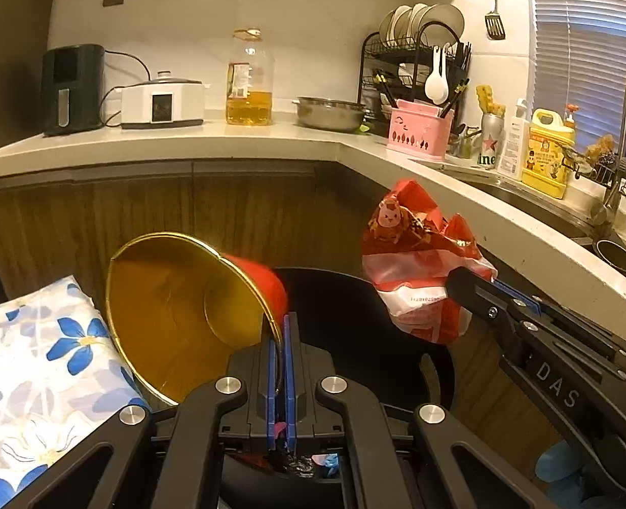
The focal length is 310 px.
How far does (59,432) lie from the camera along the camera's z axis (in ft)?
0.54

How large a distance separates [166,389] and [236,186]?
2.034 ft

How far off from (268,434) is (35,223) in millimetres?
813

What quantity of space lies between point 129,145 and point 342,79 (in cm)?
96.5

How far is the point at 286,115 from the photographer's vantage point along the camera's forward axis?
1.16m

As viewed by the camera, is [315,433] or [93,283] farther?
[93,283]

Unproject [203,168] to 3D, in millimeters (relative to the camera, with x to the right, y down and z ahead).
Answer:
(-241, -192, 646)

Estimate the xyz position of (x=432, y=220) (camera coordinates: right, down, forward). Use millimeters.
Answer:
(68, -19, 169)

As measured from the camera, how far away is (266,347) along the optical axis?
0.10m

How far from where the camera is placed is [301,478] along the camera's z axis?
0.13m

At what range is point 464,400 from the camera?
396 mm

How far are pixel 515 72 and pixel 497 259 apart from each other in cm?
80.2

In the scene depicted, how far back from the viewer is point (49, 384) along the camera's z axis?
0.21 metres

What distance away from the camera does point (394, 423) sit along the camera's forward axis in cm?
7.2

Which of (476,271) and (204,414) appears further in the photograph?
(476,271)

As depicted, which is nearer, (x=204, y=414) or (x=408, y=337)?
(x=204, y=414)

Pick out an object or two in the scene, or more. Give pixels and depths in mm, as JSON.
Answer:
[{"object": "red paper cup", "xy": [186, 307], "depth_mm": 151}]

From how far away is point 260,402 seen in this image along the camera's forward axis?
76mm
